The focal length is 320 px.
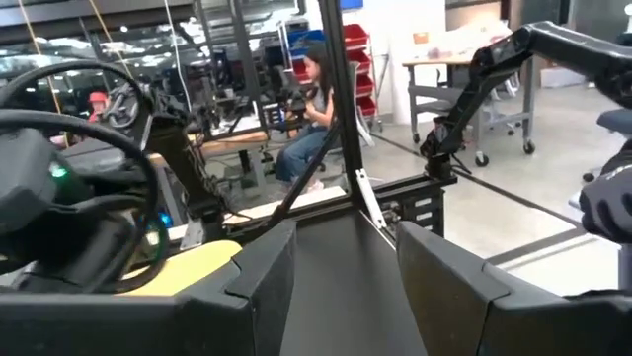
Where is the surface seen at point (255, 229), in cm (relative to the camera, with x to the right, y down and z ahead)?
(-15.8, 11.9, 79.1)

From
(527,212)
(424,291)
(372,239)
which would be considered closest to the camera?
(424,291)

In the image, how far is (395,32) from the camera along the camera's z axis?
402.0cm

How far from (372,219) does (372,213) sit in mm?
15

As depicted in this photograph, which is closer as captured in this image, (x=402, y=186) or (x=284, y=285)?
(x=284, y=285)

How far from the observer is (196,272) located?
1.789 feet

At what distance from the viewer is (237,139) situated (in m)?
2.353

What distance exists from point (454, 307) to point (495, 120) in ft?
12.453

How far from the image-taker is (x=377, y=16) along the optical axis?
4.015 m

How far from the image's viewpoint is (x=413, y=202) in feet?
2.728

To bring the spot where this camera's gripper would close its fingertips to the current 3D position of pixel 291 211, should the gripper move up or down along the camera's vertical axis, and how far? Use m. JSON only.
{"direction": "down", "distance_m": 0.059}

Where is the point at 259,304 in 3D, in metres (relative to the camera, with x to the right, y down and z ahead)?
(-0.012, 0.023, 0.061)

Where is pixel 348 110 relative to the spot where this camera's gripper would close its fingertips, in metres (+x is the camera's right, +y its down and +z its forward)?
(0.055, -0.180, 0.613)

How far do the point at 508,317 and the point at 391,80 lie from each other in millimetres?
4470

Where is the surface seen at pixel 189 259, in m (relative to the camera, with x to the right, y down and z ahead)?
(-0.226, 0.135, 0.553)

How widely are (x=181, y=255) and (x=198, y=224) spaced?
0.179 m

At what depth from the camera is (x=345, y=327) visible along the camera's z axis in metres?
0.495

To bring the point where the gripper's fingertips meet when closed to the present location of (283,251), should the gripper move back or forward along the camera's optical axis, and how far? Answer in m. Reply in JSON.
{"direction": "back", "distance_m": 0.029}

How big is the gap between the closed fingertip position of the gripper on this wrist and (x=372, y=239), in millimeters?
625

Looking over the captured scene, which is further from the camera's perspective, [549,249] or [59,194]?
[549,249]

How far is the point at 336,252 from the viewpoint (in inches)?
27.15

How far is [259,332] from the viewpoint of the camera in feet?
0.205

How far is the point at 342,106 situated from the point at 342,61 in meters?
0.094

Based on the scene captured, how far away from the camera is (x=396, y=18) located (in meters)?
3.968

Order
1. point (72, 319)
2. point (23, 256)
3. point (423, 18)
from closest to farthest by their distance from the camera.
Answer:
point (72, 319) → point (23, 256) → point (423, 18)

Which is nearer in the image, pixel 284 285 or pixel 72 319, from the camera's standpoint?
pixel 72 319

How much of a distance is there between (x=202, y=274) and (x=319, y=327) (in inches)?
8.51
